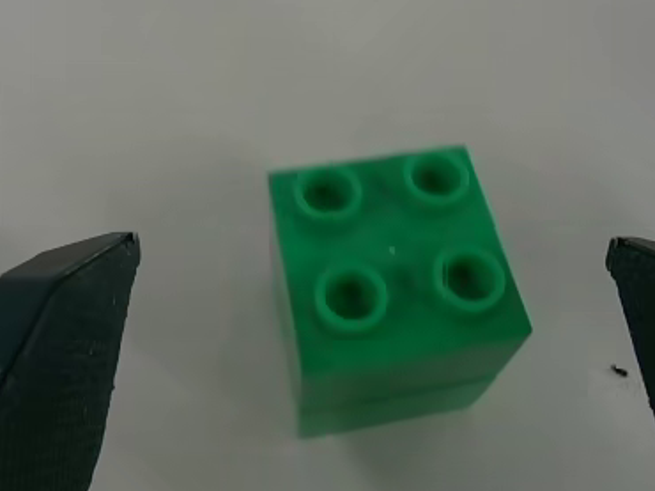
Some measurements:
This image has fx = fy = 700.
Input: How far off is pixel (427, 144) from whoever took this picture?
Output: 14.4 centimetres
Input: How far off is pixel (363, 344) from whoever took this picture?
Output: 9.6 centimetres
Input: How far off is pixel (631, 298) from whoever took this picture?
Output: 10.1 centimetres
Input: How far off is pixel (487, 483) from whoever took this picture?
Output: 11.4 centimetres
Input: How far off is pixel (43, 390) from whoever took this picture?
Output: 6.8 centimetres
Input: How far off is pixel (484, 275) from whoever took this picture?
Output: 10.0 centimetres
